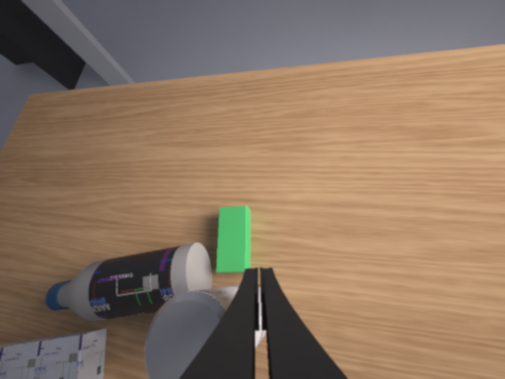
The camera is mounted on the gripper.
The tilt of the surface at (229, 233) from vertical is 90°.
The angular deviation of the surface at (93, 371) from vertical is 0°.
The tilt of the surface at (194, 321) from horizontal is 0°.
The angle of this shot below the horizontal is 66°.
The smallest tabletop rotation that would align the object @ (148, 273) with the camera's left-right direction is 8°.
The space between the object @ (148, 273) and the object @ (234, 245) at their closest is 1.3 cm.
